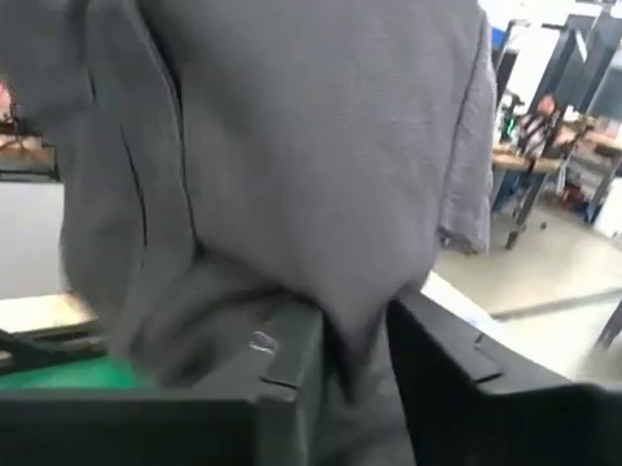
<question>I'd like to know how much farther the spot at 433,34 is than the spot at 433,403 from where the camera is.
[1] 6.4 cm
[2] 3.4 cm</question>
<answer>[2] 3.4 cm</answer>
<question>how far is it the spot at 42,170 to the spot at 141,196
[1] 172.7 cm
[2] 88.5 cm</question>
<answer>[1] 172.7 cm</answer>
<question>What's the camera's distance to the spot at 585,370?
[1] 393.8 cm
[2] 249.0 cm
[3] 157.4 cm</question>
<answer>[2] 249.0 cm</answer>
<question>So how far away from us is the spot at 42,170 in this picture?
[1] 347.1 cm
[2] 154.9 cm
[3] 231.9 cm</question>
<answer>[2] 154.9 cm</answer>
